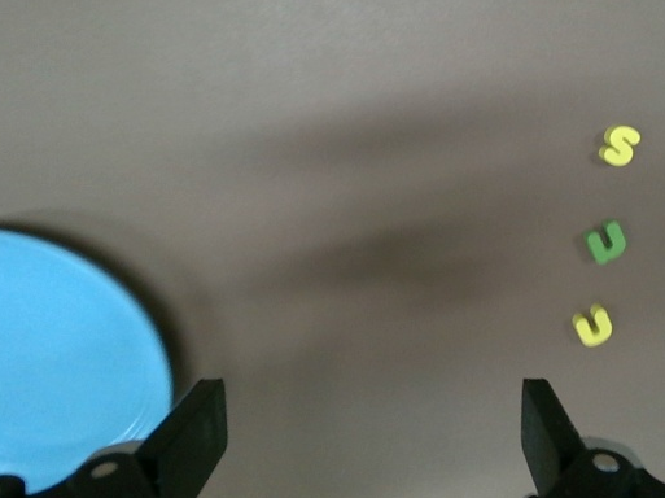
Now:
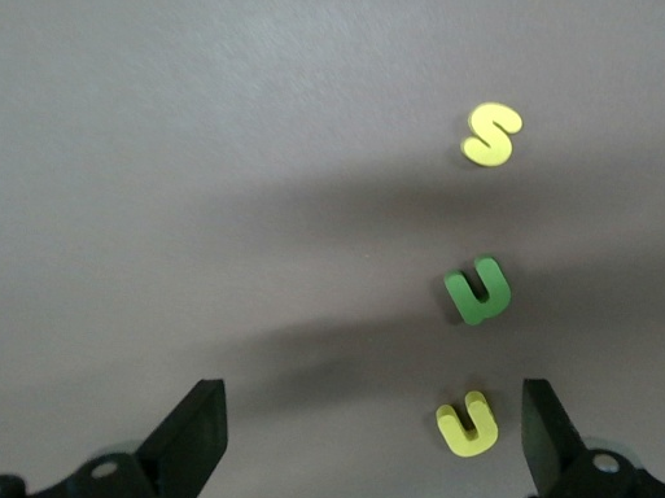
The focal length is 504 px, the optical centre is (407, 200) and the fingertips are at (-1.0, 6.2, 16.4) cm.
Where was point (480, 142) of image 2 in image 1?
[613, 150]
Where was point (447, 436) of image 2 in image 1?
[582, 332]
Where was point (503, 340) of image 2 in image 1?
[617, 272]
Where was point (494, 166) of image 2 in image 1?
[621, 165]
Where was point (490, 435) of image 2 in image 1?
[607, 331]
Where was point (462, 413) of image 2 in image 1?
[589, 318]
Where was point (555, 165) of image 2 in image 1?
[657, 163]
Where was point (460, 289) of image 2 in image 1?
[597, 241]
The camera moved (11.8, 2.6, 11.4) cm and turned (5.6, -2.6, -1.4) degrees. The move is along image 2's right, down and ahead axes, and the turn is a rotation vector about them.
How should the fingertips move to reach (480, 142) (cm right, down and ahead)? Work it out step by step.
In image 1: (613, 150)
Lens distortion: small
Corrected for the turn = (613, 150) rotated by (-5.6, 2.6, 1.4) degrees = (640, 204)
Parallax in x = 640 - 480 = 160 px
Pixels from centre = 640 - 407 = 233 px
Depth = (focal length * move right - pixels from centre * move ahead) / parallax = (504 * 11.8 - 233 * 11.4) / 160 = (5947.2 - 2656.2) / 160 = 3291 / 160 = 20.6 cm
Right of the camera = (x - centre x) * depth / focal length = (480 - 407) * 20.6 / 504 = 3.0 cm
Down from the camera = (y - centre y) * depth / focal length = (142 - 200) * 20.6 / 504 = -2.4 cm
From the fingertips = (right, down, depth) - fingertips = (3.0, -2.4, 20.6) - (-1.0, 6.2, 16.4) = (4.0, -8.6, 4.2) cm
Between the fingers? no
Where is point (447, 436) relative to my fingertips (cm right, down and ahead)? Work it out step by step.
In image 1: (582, 332)
Lens distortion: small
Corrected for the turn = (582, 332) rotated by (-5.6, 2.6, 1.4) degrees = (610, 394)
Parallax in x = 610 - 447 = 163 px
Pixels from centre = 610 - 407 = 203 px
Depth = (focal length * move right - pixels from centre * move ahead) / parallax = (504 * 11.8 - 203 * 11.4) / 163 = (5947.2 - 2314.2) / 163 = 3633 / 163 = 22.3 cm
Right of the camera = (x - centre x) * depth / focal length = (447 - 407) * 22.3 / 504 = 1.8 cm
Down from the camera = (y - centre y) * depth / focal length = (436 - 200) * 22.3 / 504 = 10.4 cm
From the fingertips = (right, down, depth) - fingertips = (1.8, 10.4, 22.3) - (-1.0, 6.2, 16.4) = (2.8, 4.2, 5.9) cm
Between the fingers? no
